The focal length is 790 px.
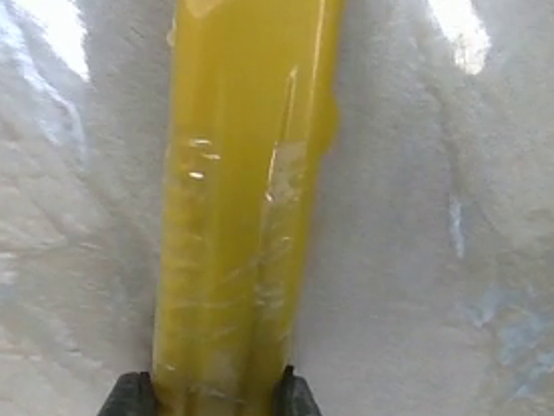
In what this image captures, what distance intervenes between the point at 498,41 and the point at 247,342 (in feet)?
0.203

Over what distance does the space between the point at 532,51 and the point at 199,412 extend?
80 millimetres

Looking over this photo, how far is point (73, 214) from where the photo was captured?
0.137m

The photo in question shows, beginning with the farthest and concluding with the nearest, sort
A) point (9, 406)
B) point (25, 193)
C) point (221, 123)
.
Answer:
point (9, 406), point (25, 193), point (221, 123)

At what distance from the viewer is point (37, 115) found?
12.8cm

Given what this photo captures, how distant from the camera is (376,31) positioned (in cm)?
12.7

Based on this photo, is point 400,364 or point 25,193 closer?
point 25,193

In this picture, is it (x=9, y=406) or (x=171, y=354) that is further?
(x=9, y=406)

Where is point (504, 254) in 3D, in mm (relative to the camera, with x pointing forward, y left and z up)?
(148, -42, -9)

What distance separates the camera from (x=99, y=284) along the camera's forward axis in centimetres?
14.4

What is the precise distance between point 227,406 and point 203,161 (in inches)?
1.75

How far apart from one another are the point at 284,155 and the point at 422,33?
0.031 m

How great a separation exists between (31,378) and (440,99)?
3.69 inches

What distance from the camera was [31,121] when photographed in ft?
0.422

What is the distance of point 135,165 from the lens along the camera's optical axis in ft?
0.439

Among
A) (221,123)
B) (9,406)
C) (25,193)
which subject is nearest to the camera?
(221,123)

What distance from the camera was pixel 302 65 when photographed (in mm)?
112

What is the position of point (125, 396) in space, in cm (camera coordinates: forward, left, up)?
(12.5, 2.5, -3.1)

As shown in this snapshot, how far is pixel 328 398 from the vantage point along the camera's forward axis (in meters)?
0.161

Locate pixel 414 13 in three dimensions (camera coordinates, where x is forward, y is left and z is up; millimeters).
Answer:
(126, -21, 29)

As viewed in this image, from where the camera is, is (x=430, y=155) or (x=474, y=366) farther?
(x=474, y=366)

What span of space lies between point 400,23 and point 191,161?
3.9 centimetres

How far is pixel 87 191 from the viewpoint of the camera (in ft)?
0.444
